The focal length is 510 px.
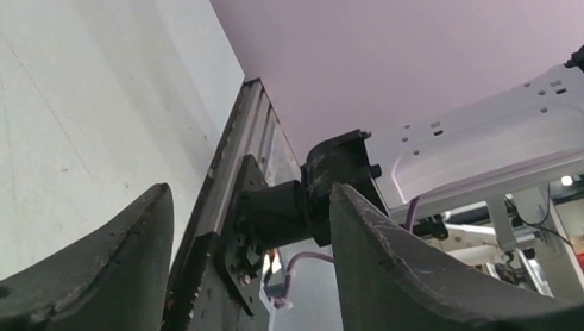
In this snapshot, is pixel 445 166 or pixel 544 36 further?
pixel 544 36

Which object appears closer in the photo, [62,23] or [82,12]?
[62,23]

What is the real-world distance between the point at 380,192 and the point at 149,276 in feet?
1.255

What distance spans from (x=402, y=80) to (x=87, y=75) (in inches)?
21.39

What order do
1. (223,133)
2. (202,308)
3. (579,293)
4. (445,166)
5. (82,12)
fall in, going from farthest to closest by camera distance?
(579,293) > (223,133) > (445,166) > (202,308) > (82,12)

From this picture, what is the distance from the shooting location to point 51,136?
0.293m

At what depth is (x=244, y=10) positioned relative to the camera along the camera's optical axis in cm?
73.6

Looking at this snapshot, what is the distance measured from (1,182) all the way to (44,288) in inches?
8.07

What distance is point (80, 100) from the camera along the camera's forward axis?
1.084 feet

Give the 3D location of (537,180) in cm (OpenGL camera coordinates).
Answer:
(32.7, -1.9, -71.2)

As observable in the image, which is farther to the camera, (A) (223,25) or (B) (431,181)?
(A) (223,25)

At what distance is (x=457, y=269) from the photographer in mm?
88

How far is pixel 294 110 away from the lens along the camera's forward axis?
819 millimetres

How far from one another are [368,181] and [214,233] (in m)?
0.146

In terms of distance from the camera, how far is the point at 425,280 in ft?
0.264

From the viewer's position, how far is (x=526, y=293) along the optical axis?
0.247 feet

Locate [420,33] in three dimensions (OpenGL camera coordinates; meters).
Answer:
(0.186, 0.192, -0.748)

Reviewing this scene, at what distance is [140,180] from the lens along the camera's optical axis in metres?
0.375

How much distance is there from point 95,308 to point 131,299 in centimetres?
2.1

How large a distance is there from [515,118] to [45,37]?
374mm

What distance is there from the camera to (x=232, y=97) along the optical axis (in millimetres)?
645

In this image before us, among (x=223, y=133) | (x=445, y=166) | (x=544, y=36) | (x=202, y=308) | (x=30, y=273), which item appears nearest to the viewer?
(x=30, y=273)

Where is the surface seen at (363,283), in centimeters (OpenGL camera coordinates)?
(1.3, -2.3, -10.1)
